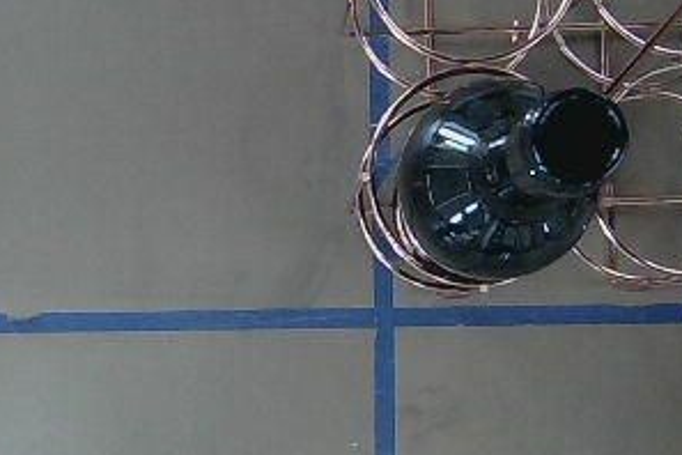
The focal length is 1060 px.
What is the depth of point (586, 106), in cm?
27.9
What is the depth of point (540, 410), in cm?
53.3
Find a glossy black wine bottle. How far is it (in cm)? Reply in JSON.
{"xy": [508, 164], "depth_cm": 30.5}
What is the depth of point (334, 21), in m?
0.535
